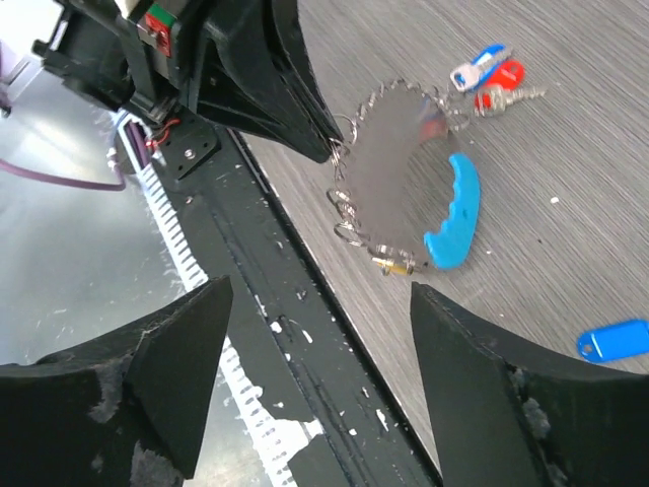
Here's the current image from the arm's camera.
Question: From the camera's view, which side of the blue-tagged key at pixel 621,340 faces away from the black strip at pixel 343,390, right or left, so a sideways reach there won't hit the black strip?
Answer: Right.

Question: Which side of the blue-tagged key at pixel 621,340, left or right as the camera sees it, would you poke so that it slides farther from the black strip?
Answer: Left.

